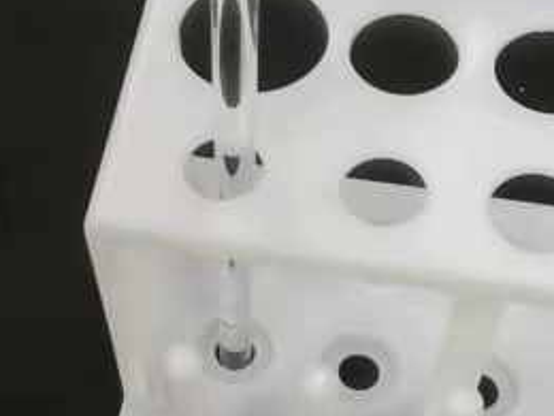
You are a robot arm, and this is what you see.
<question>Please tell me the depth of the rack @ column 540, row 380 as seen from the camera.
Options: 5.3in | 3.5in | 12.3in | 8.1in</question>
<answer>12.3in</answer>
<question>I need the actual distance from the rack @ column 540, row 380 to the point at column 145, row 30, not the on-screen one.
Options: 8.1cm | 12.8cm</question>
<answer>12.8cm</answer>
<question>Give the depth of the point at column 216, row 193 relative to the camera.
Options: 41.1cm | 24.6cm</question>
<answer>24.6cm</answer>
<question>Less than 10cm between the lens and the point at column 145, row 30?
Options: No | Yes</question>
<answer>No</answer>
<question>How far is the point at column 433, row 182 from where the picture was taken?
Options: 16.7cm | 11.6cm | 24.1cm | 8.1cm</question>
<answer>24.1cm</answer>
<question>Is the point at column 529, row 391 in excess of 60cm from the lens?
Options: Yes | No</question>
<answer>No</answer>
